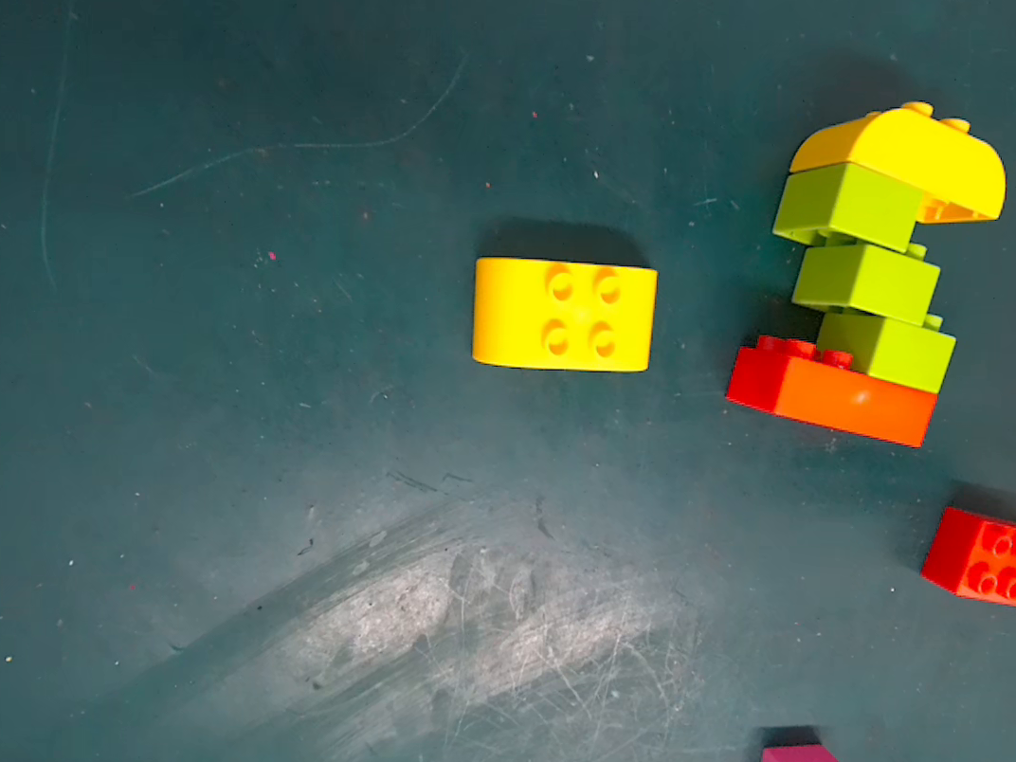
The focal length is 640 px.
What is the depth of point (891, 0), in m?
0.23
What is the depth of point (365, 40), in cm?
19.3
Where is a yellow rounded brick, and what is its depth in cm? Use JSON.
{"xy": [557, 317], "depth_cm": 20.4}
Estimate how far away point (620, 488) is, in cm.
24.5
